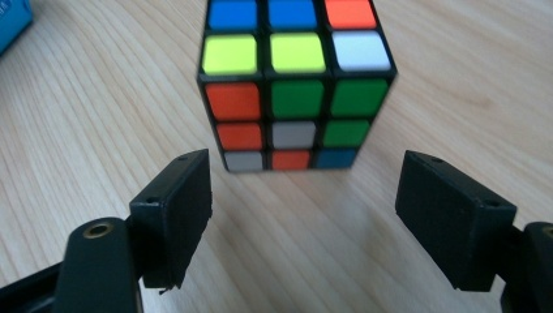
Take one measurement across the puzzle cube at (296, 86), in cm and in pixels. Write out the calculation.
Actual size: about 5.4 cm
Edges: (198, 86), (390, 86)
Size in the image = 390 - 198 = 192 px
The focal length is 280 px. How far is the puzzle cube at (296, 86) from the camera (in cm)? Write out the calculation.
Depth = focal length * actual size / size in the image = 280 * 5.4 / 192 = 7.9 cm
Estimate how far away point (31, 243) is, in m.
0.110
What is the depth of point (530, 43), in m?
0.167
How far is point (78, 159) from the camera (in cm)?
12.8
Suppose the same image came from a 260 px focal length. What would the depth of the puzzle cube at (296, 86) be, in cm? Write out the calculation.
Depth = focal length * actual size / size in the image = 260 * 5.4 / 192 = 7.3 cm
